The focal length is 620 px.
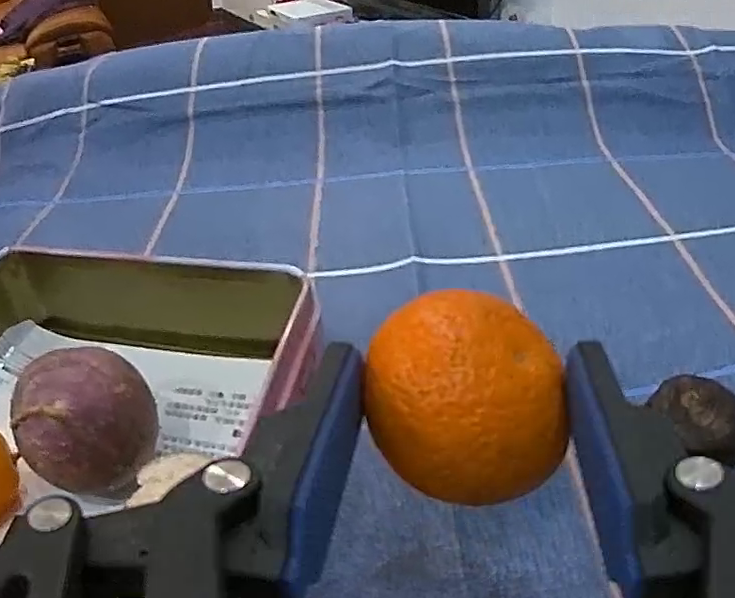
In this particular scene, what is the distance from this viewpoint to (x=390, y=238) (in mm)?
297

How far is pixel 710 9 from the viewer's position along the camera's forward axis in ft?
3.330

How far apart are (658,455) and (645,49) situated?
37.7 centimetres

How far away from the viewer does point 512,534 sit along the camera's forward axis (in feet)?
0.552

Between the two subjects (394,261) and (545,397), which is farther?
(394,261)

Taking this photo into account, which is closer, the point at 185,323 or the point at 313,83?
the point at 185,323

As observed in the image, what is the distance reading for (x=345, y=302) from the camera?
0.861ft

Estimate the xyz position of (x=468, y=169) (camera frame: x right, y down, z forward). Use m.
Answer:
(0.059, -0.075, 0.347)

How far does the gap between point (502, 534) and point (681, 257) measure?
0.168m

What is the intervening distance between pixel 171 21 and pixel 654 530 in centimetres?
453.3

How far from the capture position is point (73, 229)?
331 millimetres

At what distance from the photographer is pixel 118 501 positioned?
7.29 inches

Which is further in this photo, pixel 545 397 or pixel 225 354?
pixel 225 354

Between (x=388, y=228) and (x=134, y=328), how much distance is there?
13.4cm

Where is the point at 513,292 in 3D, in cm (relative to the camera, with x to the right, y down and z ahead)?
(6.2, -0.2, 25.7)

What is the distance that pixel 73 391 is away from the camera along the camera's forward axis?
16.4 cm

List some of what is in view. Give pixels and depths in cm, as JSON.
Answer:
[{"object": "table", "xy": [481, 141], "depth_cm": 36.5}, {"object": "purple round fruit", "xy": [85, 406], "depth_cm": 16.4}, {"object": "open metal tin", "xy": [161, 285], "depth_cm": 22.2}]

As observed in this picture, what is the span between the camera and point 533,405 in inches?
4.24
